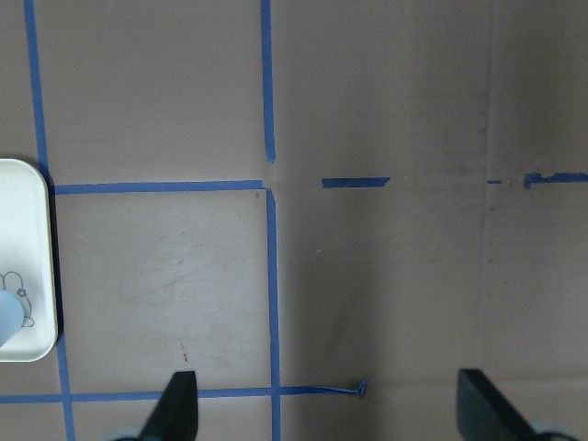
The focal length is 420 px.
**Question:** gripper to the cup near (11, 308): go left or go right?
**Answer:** left

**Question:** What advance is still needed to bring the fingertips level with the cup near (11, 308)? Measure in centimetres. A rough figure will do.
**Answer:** About 28 cm.

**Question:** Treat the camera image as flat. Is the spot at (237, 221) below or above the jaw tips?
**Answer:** Above.

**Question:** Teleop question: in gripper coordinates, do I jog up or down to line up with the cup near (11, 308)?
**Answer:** Down.

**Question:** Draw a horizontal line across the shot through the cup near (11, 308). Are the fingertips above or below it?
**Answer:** Below.

